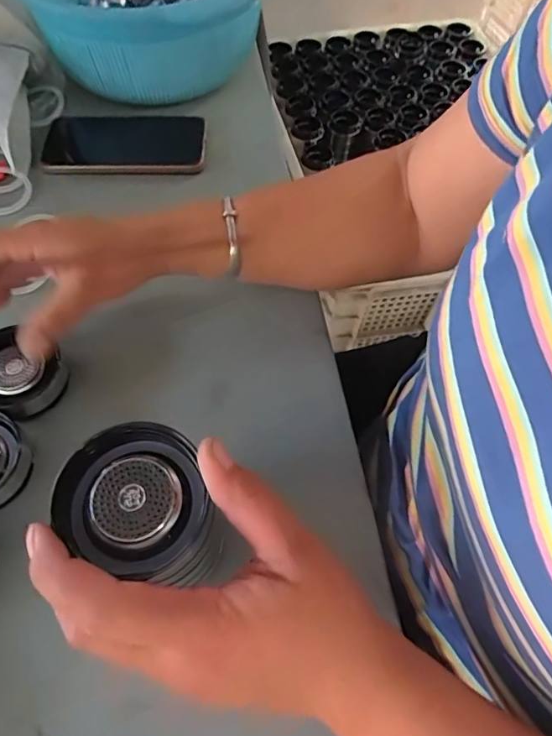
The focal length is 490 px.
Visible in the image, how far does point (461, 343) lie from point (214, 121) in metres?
0.39

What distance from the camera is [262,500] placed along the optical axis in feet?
0.70

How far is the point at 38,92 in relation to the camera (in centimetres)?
53.8

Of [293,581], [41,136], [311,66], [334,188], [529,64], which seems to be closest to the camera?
[293,581]

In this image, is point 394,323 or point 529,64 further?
point 394,323

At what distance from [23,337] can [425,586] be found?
30.0 cm

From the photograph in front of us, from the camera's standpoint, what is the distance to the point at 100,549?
21.2 centimetres

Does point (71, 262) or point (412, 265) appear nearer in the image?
point (71, 262)

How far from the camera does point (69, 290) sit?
1.019 ft

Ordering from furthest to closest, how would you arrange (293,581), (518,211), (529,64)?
(529,64), (518,211), (293,581)

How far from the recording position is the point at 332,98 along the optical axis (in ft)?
3.39

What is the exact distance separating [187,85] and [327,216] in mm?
296

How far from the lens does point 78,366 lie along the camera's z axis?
0.37m

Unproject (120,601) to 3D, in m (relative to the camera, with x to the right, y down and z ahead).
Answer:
(-0.060, 0.089, 0.184)

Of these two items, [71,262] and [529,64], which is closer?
[529,64]

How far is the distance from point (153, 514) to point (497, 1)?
1927 mm

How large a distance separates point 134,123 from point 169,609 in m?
0.51

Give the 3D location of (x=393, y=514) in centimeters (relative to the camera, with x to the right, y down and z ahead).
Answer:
(8.0, 10.4, 34.9)

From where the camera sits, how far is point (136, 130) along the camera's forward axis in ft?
1.77

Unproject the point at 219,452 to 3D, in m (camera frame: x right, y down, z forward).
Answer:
(-0.026, 0.038, 0.214)

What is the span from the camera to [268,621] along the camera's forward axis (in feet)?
0.63

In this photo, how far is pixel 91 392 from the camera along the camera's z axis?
37.2 cm

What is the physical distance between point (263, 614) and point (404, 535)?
17.2 cm
